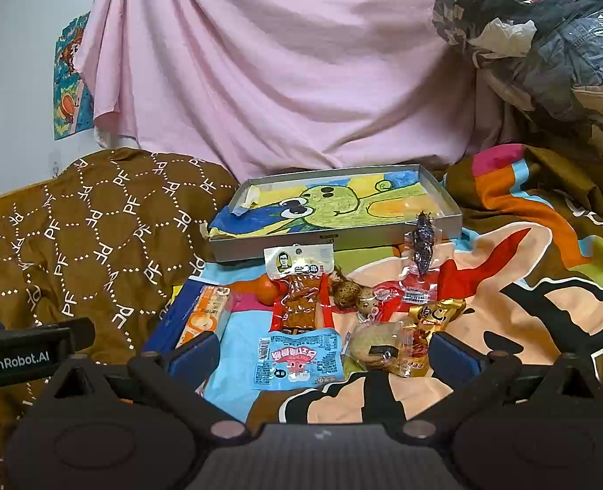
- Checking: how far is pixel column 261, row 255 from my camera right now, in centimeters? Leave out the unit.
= 44.4
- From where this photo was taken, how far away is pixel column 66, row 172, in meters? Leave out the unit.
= 0.497
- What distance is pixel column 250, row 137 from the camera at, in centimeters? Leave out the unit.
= 62.6
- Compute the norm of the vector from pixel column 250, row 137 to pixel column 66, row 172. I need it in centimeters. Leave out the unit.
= 38.0
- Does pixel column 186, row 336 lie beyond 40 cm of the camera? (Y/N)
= N
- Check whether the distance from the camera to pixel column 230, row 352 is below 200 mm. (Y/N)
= N
